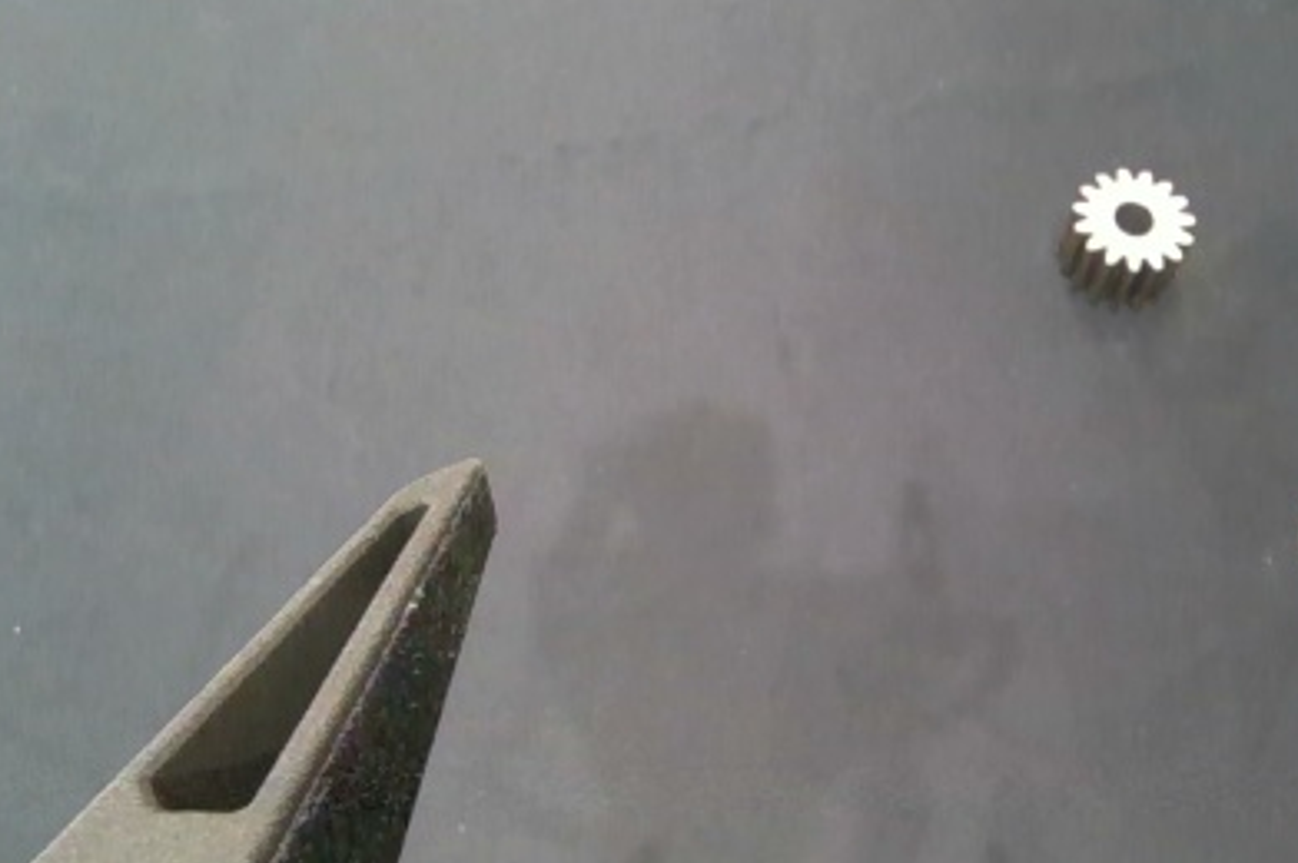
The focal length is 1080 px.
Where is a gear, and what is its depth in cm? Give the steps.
Pixel: (1130, 224)
Opposite edges: (1095, 298), (1155, 179)
Span in the image = √((1155 − 1095)² + (298 − 179)²) = 133 px
Actual span ≈ 4.7 cm
Distance = focal length × actual span ÷ span in the image = 1080 × 4.7 ÷ 133 = 38.2 cm
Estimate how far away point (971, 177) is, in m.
0.416
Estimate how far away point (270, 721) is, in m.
0.087
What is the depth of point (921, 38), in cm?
43.9
